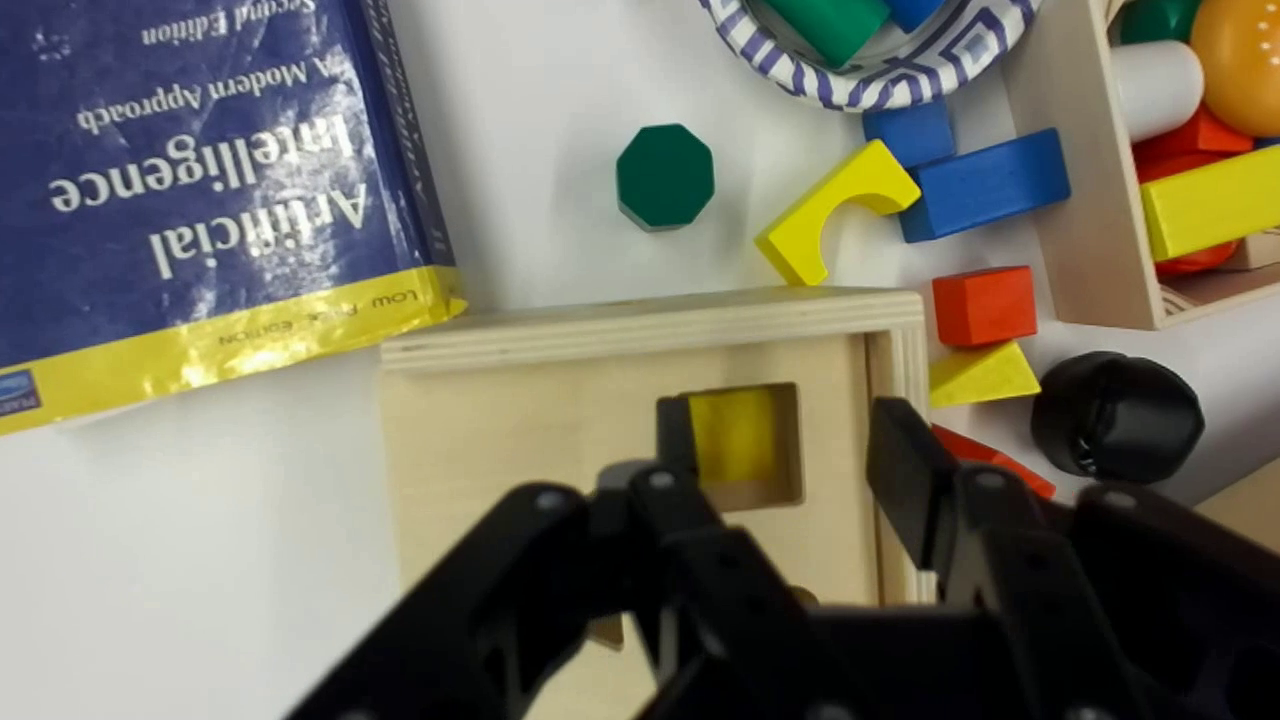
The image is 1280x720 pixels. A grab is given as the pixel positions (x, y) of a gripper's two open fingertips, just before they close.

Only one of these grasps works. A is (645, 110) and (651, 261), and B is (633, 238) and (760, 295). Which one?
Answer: A

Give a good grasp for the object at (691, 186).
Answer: [[598, 153], [723, 220]]

